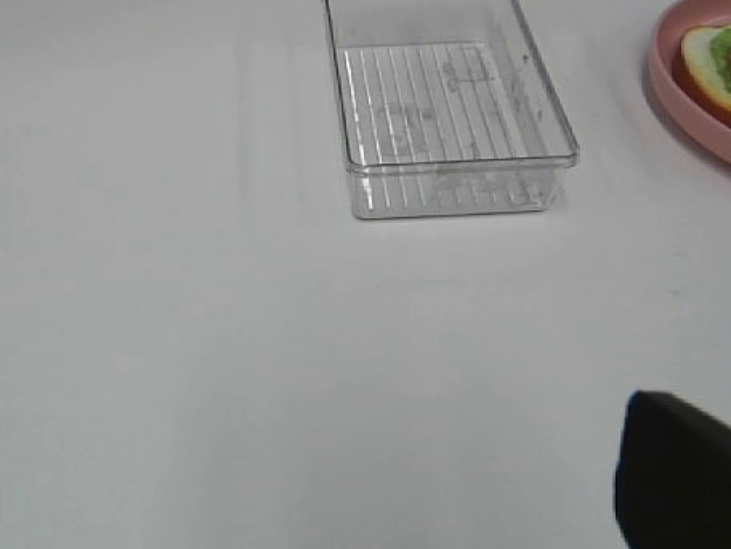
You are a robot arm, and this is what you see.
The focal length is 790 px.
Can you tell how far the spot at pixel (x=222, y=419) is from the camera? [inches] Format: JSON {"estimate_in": 15.4}
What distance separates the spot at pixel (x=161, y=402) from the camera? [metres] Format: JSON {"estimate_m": 0.396}
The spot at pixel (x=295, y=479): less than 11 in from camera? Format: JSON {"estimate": false}
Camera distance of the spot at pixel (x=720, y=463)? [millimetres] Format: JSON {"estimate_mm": 100}
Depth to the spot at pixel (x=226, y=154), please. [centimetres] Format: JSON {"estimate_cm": 51.0}
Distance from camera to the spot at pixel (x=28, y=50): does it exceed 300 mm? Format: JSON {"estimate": true}
